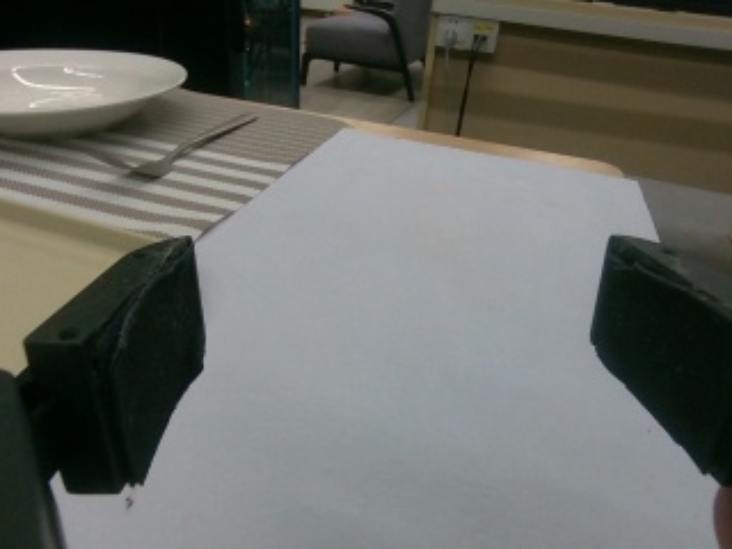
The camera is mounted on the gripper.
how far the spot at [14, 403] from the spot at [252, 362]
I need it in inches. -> 5.3 in
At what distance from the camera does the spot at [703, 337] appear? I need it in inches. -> 3.0 in
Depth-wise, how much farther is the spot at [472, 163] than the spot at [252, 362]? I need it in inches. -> 8.0 in
